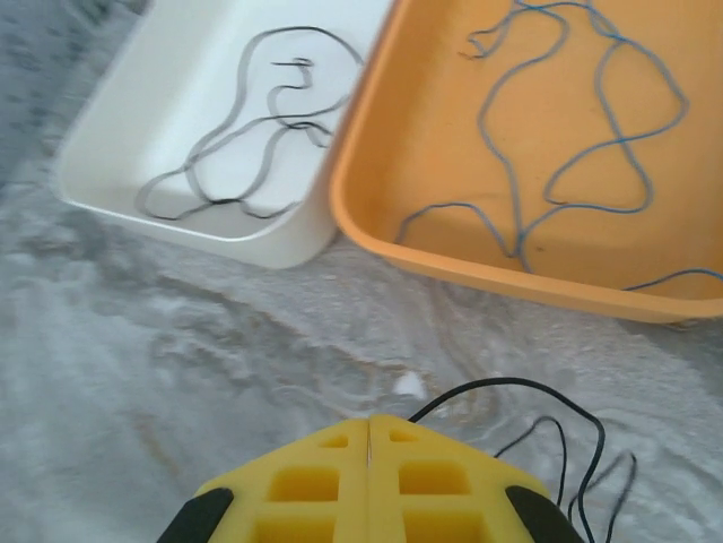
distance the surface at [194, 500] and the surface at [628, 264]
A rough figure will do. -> 12 inches
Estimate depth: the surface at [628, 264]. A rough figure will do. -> 11 inches
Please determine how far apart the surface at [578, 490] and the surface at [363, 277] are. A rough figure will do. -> 8 inches
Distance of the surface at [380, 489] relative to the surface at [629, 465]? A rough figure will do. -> 10 inches
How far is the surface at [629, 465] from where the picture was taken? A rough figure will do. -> 10 inches
